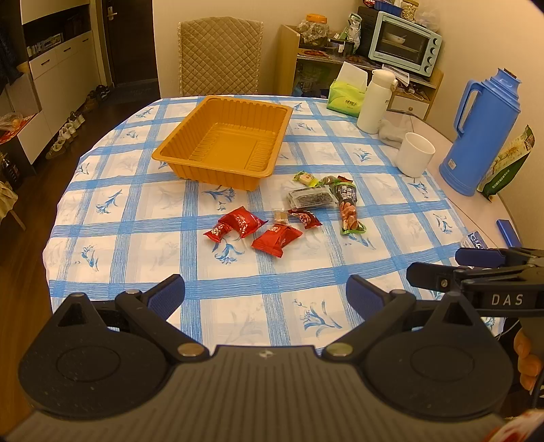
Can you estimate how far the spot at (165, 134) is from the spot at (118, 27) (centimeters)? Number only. 290.3
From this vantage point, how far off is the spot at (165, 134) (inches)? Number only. 22.1
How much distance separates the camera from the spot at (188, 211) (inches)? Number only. 16.4
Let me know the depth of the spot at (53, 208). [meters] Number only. 1.281
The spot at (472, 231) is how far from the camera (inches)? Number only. 17.4
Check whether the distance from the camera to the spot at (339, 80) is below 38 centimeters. No
